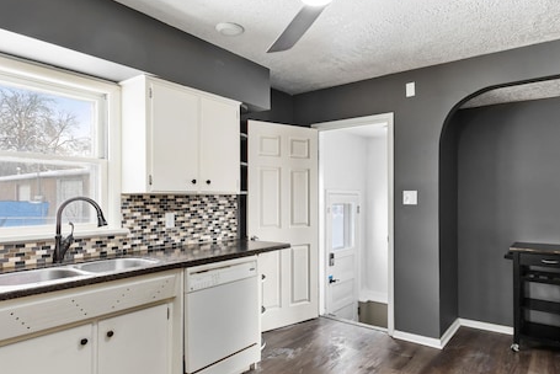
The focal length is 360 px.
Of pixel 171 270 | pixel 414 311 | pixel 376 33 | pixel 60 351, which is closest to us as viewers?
pixel 60 351

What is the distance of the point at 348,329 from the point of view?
11.9 ft

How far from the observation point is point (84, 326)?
1.93 metres

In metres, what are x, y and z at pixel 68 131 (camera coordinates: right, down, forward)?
(-1.41, -0.37, 2.61)

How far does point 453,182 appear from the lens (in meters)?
3.75

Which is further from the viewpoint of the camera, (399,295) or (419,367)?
(399,295)

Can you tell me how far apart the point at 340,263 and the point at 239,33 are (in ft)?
10.6

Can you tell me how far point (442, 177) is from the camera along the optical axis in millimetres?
3321

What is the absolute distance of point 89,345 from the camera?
6.38 ft

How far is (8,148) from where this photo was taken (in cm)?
235

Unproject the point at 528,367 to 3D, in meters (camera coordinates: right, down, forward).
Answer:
(2.02, 1.47, 2.70)

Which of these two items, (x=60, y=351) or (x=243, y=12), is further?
(x=243, y=12)

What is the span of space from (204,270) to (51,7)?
1.72 metres

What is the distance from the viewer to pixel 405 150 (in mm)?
3425

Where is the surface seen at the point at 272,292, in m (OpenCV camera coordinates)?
(-0.06, 1.07, 3.64)

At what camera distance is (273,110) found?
4118mm

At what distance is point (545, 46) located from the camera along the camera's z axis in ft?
8.77

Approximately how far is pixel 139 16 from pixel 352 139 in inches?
130

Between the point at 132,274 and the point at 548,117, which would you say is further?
the point at 548,117

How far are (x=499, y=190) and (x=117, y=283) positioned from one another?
3.59 m

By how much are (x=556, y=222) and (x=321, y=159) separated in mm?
2490

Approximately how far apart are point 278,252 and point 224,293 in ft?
3.91

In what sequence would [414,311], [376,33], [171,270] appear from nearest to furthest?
[171,270], [376,33], [414,311]
